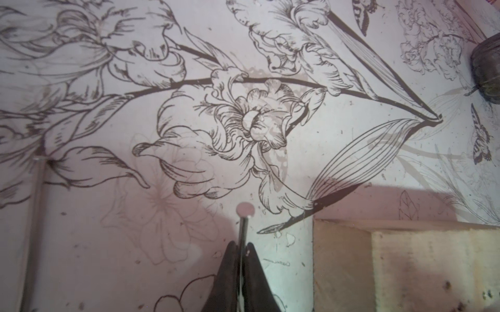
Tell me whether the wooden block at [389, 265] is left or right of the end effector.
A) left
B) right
B
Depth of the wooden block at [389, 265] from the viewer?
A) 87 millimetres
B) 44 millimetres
A
